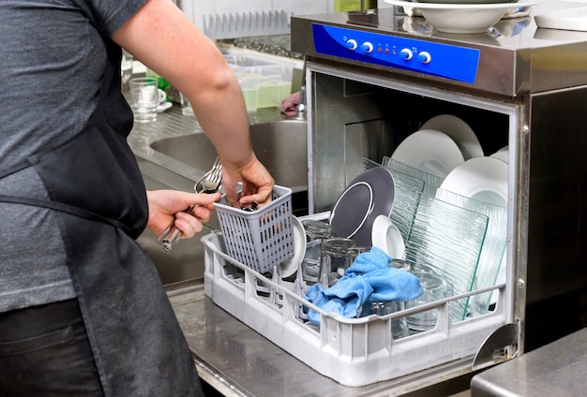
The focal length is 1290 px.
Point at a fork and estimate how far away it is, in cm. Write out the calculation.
Pixel: (200, 187)
Opposite edges: (163, 247), (220, 164)
Size in pixels = sqrt((220 - 163)**2 + (247 - 164)**2) = 101 px
Real size ~ 21.1 cm
Distance = focal length * real size / size in pixels = 1290 * 21.1 / 101 = 269.5 cm
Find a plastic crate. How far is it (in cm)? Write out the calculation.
Pixel: (345, 335)
Opposite edges: (207, 293), (472, 360)
Size in pixels = sqrt((472 - 207)**2 + (360 - 293)**2) = 273 px
Real size ~ 50.4 cm
Distance = focal length * real size / size in pixels = 1290 * 50.4 / 273 = 238.2 cm
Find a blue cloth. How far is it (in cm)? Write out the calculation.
Pixel: (364, 286)
Opposite edges: (307, 300), (414, 275)
Size in pixels = sqrt((414 - 307)**2 + (300 - 275)**2) = 110 px
Real size ~ 20.5 cm
Distance = focal length * real size / size in pixels = 1290 * 20.5 / 110 = 240.4 cm
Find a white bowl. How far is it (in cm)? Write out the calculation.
Pixel: (462, 19)
Opposite edges: (422, 15), (500, 19)
Size in pixels = sqrt((500 - 422)**2 + (19 - 15)**2) = 78 px
Real size ~ 14.5 cm
Distance = focal length * real size / size in pixels = 1290 * 14.5 / 78 = 239.8 cm
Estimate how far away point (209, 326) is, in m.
2.600
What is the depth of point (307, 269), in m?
2.701
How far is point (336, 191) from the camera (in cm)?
293.4
